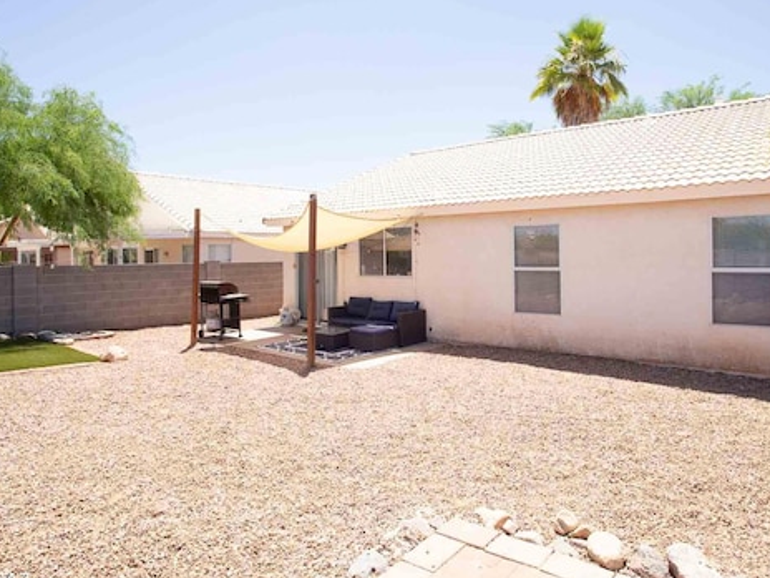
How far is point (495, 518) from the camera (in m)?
3.79
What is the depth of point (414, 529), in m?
3.70
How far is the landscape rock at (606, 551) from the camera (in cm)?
333.0
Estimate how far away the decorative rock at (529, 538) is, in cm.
358.4
